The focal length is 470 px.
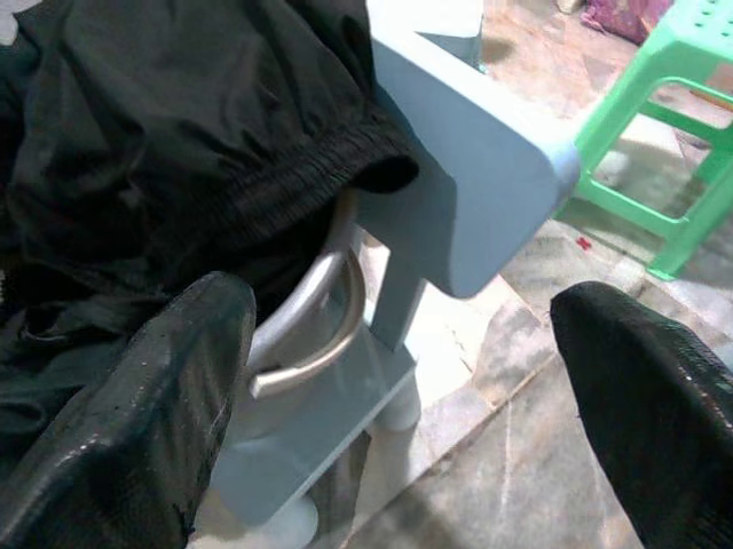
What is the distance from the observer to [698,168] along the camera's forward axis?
42.14 inches

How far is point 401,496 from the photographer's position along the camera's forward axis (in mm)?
747

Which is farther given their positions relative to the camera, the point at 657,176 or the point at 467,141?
the point at 657,176

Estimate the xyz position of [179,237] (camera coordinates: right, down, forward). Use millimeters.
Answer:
(-105, -19, 256)

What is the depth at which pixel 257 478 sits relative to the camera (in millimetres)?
514

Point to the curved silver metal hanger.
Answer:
(315,321)

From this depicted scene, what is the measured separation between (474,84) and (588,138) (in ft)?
2.243

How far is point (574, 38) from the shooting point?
1333mm

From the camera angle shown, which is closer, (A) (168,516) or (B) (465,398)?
(A) (168,516)

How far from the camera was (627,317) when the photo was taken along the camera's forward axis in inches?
3.09

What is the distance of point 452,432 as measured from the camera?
0.796 m

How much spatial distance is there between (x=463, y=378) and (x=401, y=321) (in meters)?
0.368

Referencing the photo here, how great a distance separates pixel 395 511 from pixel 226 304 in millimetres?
755

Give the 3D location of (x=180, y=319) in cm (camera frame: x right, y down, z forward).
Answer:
(-3.1, 0.8, 7.5)

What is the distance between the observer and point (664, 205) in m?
1.048

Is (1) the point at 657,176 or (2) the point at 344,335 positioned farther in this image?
(1) the point at 657,176

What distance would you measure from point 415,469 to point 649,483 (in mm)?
758

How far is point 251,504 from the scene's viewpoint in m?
0.499
